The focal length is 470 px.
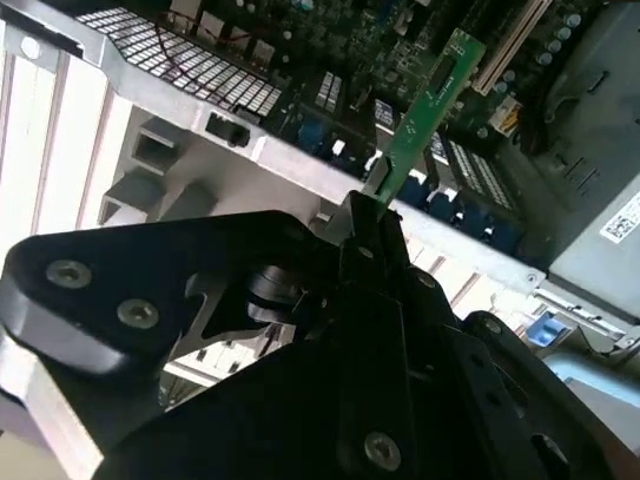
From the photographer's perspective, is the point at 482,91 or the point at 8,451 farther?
the point at 8,451

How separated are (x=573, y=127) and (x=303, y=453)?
0.906 ft

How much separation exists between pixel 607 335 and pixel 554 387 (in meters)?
0.185

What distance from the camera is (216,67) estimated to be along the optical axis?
0.941 ft

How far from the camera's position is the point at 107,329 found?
7.0cm

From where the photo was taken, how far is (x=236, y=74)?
0.295 meters

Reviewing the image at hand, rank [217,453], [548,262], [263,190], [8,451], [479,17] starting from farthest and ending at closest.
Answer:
1. [8,451]
2. [263,190]
3. [479,17]
4. [548,262]
5. [217,453]

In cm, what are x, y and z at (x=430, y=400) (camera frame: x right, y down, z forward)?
(2.1, 3.1, 8.9)

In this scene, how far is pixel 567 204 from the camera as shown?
24.5 cm

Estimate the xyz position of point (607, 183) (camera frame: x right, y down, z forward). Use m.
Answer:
(0.142, -0.028, 0.224)

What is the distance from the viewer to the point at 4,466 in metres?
1.523

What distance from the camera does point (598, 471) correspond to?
0.086 metres

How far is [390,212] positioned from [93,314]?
107mm

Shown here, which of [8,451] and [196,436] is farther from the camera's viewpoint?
[8,451]

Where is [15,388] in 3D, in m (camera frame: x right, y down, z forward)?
(-0.049, 0.024, 0.076)

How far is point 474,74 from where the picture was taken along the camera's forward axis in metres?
0.322

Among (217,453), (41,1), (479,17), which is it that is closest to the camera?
(217,453)

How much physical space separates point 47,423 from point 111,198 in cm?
33.6

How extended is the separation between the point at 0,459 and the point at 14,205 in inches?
59.51

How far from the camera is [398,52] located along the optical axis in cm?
32.7

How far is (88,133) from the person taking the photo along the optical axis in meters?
0.403

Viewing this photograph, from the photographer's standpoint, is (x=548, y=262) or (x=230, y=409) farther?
(x=548, y=262)

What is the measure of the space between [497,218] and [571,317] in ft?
0.221
